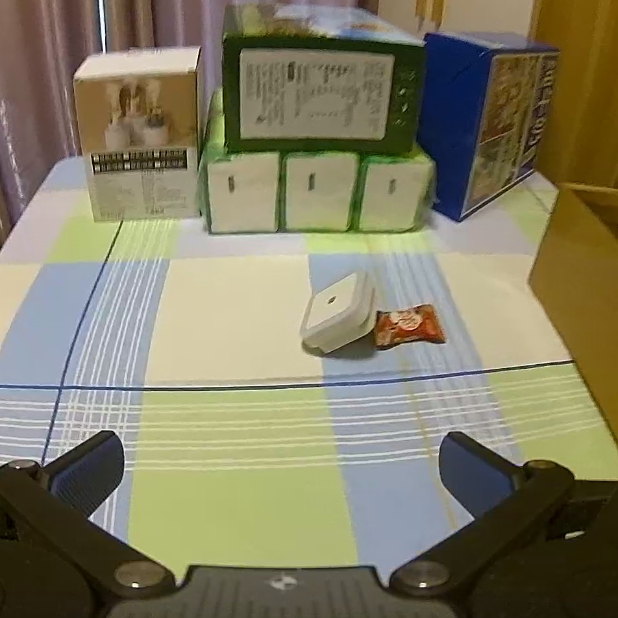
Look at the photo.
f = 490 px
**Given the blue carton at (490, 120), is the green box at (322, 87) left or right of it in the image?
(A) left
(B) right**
A

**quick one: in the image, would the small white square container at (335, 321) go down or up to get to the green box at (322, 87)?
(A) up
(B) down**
A

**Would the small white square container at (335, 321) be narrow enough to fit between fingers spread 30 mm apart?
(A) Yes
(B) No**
B

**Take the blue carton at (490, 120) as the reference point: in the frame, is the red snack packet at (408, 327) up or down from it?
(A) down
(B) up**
A

